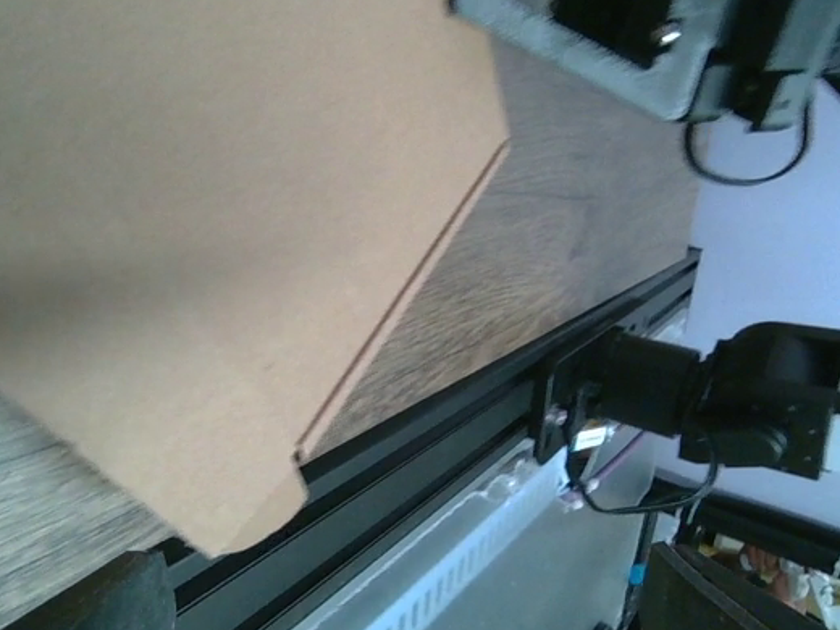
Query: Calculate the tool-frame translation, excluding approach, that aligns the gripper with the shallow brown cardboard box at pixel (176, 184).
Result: Left by 4.7 centimeters; up by 4.9 centimeters.
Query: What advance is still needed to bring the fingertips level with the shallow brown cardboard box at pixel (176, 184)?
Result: Roughly 5.8 centimeters.
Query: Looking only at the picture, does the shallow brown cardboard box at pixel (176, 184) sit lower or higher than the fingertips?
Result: Higher.
